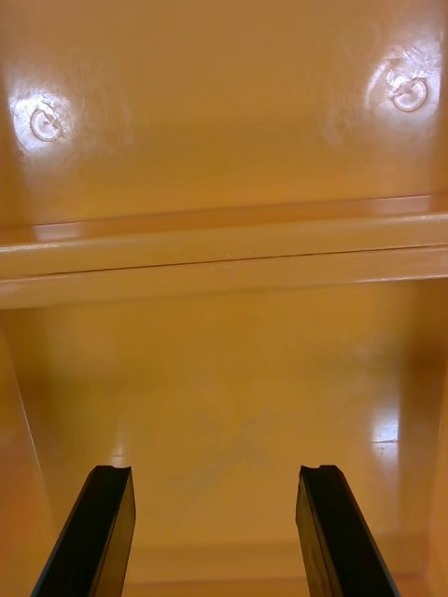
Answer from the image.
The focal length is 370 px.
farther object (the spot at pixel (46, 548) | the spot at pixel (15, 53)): the spot at pixel (46, 548)
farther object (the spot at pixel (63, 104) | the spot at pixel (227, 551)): the spot at pixel (227, 551)
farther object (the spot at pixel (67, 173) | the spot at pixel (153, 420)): the spot at pixel (153, 420)
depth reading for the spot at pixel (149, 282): 0.170 m
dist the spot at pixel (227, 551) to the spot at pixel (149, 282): 0.255 m
